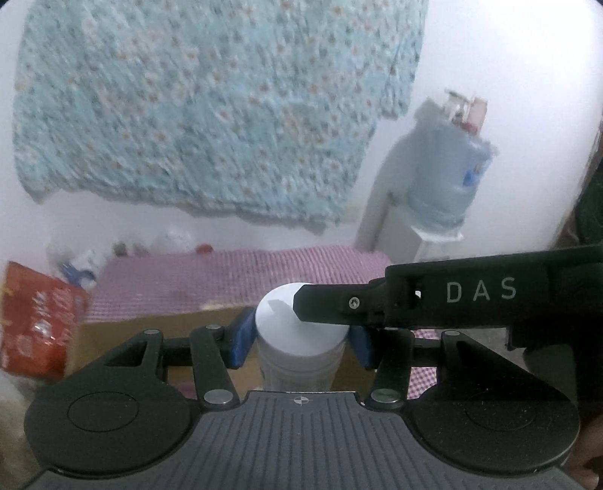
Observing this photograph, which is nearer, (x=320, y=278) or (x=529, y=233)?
(x=320, y=278)

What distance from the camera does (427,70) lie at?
2.532 ft

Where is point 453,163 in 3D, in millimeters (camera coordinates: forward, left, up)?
(812, -499, 278)

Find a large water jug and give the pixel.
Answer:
(445, 173)

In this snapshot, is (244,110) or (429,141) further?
(429,141)

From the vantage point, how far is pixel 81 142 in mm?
625

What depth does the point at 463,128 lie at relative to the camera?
752mm

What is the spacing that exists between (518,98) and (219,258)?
55.31 inches

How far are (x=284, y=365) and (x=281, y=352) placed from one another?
0.010 metres

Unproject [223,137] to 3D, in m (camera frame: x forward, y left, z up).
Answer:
(0.772, 0.234, 0.327)

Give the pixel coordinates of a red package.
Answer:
(34, 320)

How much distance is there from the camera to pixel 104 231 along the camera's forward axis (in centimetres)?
84.4

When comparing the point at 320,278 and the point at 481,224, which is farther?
the point at 481,224

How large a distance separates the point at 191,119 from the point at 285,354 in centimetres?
79.1

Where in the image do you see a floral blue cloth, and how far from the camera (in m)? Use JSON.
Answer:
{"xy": [211, 101], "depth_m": 0.696}

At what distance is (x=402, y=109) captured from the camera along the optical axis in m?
0.850

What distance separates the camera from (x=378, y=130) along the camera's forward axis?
0.897 metres

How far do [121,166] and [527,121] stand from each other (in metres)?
1.745

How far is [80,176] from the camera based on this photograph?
69.0cm

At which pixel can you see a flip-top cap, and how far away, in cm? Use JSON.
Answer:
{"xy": [297, 332], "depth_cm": 12.1}

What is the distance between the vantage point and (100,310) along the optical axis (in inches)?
13.87
